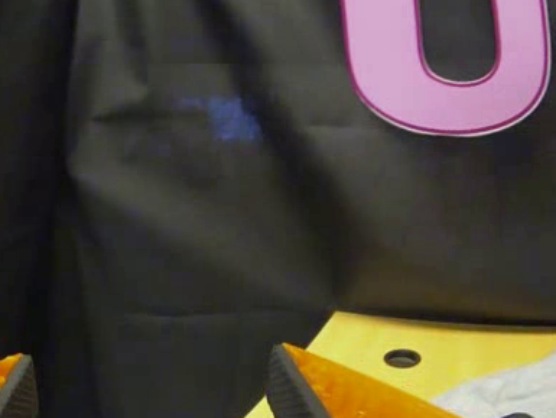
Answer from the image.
For the spot at pixel [446, 54] versus the spot at pixel [62, 333], closer to the camera is the spot at pixel [446, 54].
As for the spot at pixel [26, 142] and the spot at pixel [347, 310], the farther away is the spot at pixel [347, 310].
Seen from the camera, the spot at pixel [394, 222] lies at a depth of 66.6 cm.
The spot at pixel [444, 343] lies at roughly 64.3 cm from the camera.
The vector from the spot at pixel [347, 310] to the spot at pixel [26, 142] has a length of 58.0 cm.
The z-distance from the camera to the spot at pixel [228, 395] is 74.6 cm.
